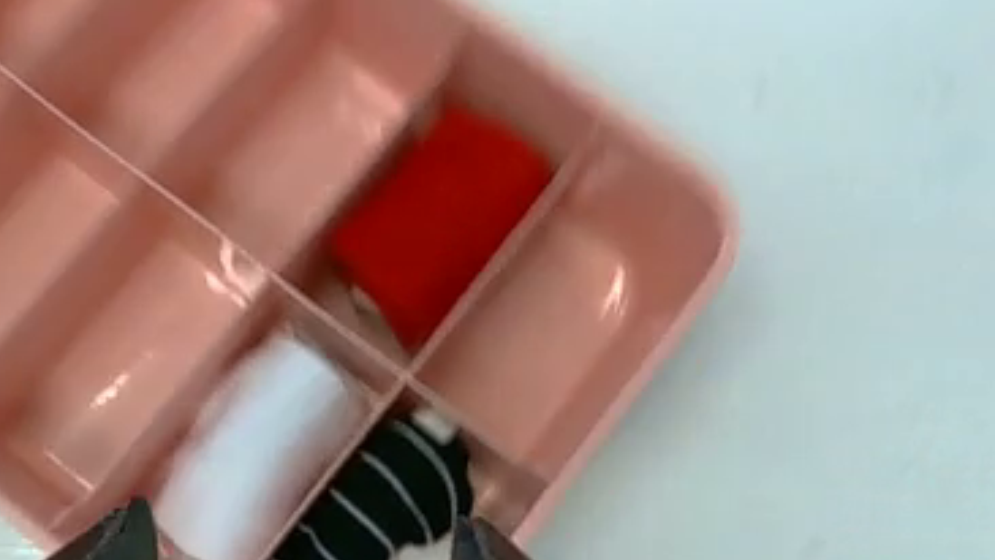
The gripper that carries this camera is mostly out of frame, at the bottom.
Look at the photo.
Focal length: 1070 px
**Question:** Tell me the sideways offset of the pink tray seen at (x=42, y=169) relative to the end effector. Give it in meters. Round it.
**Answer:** left: 0.11

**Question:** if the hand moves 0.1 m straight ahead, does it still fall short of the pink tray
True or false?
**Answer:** true

